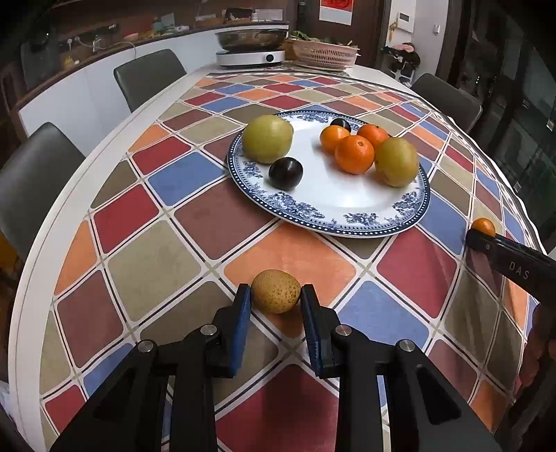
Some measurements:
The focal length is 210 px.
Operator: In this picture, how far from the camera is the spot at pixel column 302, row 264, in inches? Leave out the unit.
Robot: 5.7
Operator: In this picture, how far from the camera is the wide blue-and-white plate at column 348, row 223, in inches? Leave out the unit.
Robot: 6.0
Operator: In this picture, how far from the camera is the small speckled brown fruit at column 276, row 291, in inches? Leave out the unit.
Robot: 4.2
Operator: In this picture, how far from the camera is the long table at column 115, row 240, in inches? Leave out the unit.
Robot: 6.1
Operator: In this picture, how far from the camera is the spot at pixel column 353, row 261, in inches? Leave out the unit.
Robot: 5.8
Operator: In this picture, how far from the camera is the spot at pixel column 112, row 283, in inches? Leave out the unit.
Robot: 5.2
